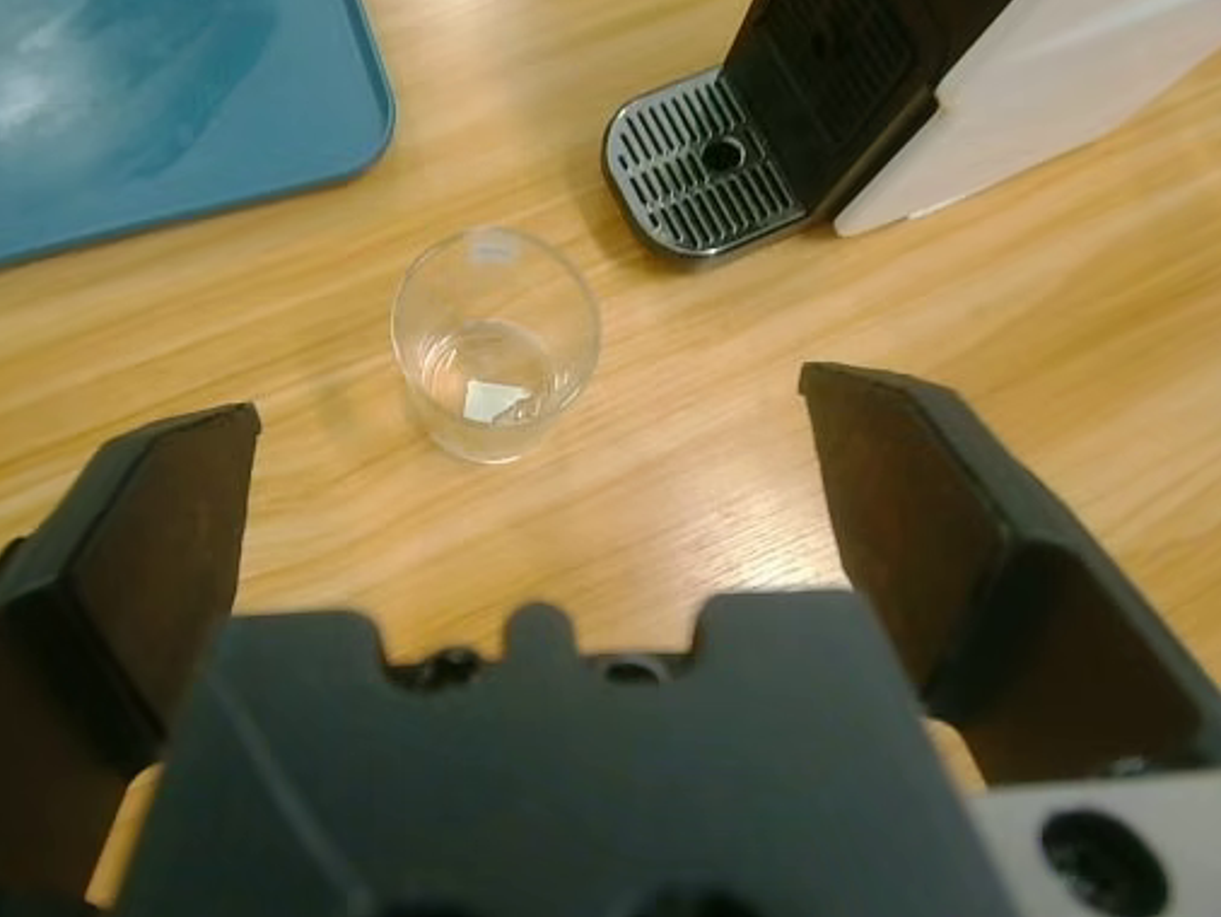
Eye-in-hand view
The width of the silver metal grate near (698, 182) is 73 mm.
